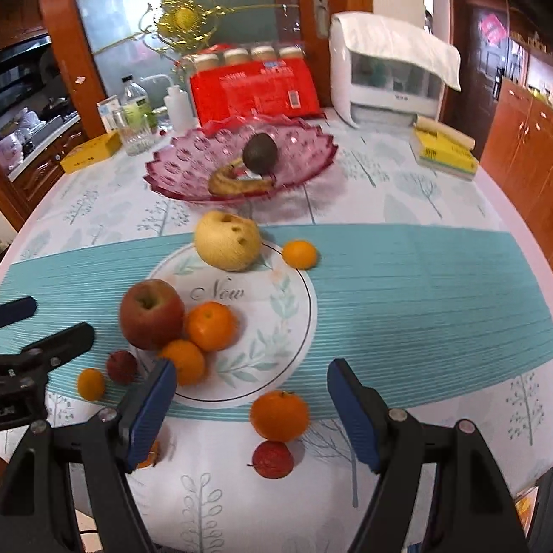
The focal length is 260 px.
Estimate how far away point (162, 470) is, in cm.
18.3
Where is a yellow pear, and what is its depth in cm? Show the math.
Position in the image: (228, 240)
Opposite edges: (194, 232), (260, 251)
Size in the image = √((260 − 194)² + (251 − 232)²) = 69 px
Actual size ≈ 7.1 cm
Distance = focal length × actual size / size in the image = 260 × 7.1 / 69 = 26.8 cm
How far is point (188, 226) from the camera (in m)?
0.34
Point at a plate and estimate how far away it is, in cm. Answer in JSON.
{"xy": [181, 169], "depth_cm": 37.4}
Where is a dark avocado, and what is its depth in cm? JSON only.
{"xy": [259, 154], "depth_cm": 35.2}
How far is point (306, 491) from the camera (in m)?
0.16
